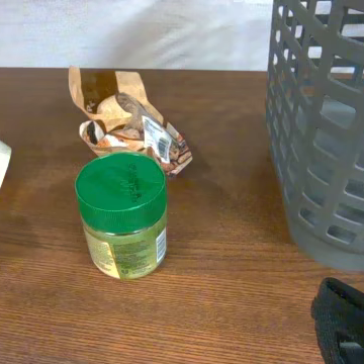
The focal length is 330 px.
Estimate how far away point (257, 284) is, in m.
0.26
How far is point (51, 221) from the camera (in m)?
0.32
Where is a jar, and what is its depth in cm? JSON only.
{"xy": [121, 217], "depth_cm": 21.9}
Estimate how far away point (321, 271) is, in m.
0.27
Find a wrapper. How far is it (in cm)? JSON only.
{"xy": [127, 117], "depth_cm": 38.3}
